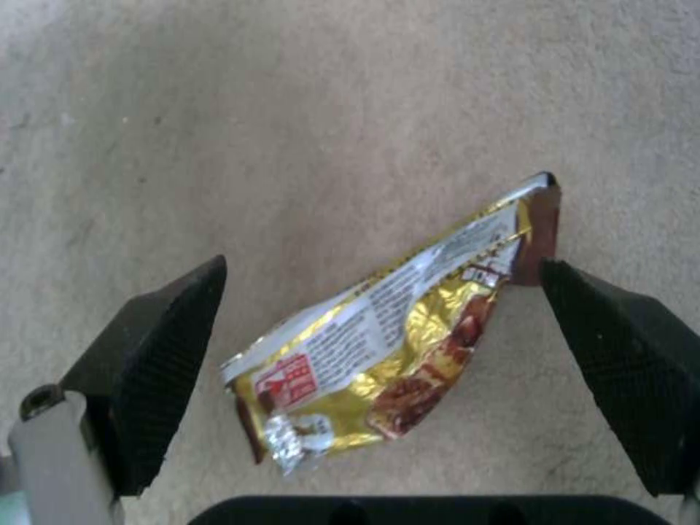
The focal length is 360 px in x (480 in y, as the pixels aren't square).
Q: Using depth, how far is the wrapper at (397,332) from the surface at (366,193)?
A: 7.0 centimetres
Q: From this vantage point, how far off is the wrapper at (397,332)?
A: 21.0 centimetres
Q: Looking at this photo, is the surface at (487,337) or the surface at (111,168) farther from where the picture was taken?
A: The surface at (111,168)
